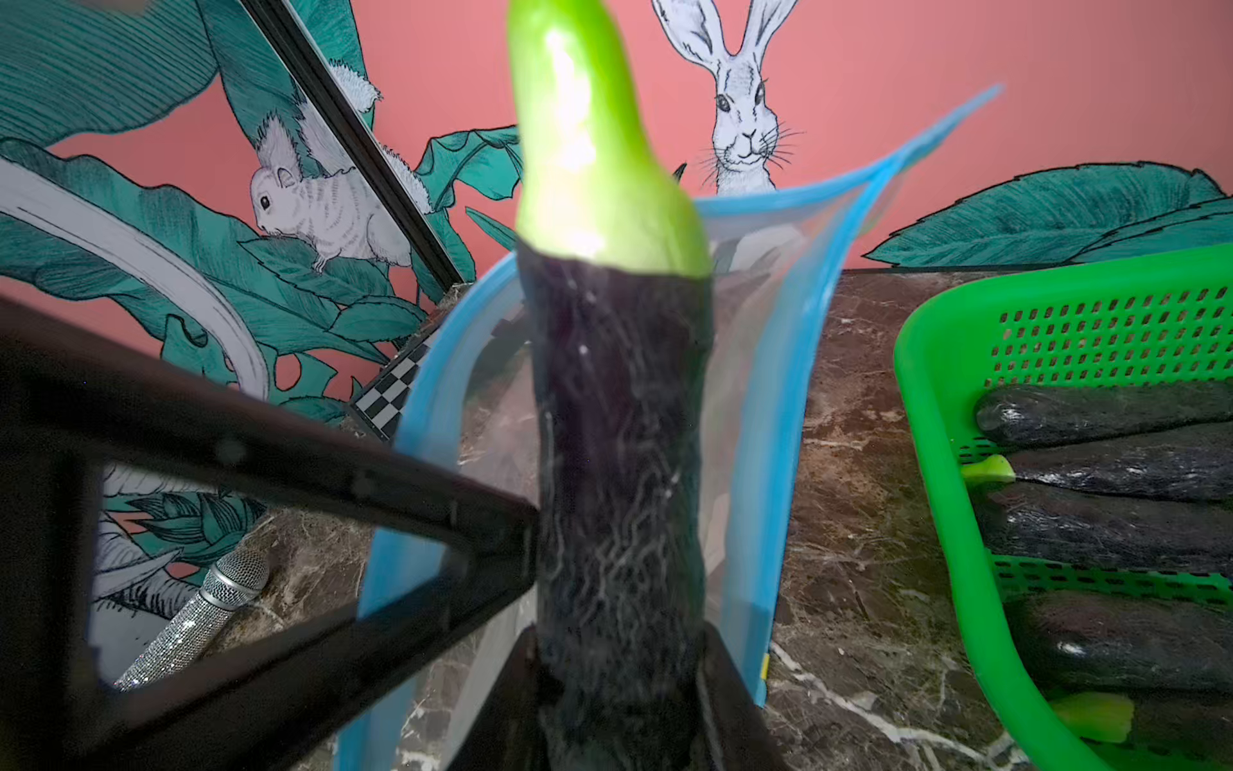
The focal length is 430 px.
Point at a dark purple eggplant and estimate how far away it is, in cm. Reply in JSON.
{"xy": [1038, 520], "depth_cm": 23.6}
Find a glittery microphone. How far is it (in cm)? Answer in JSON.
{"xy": [237, 576], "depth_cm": 42.7}
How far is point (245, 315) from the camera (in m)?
0.541
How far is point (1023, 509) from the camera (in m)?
0.239
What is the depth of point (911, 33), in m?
0.338
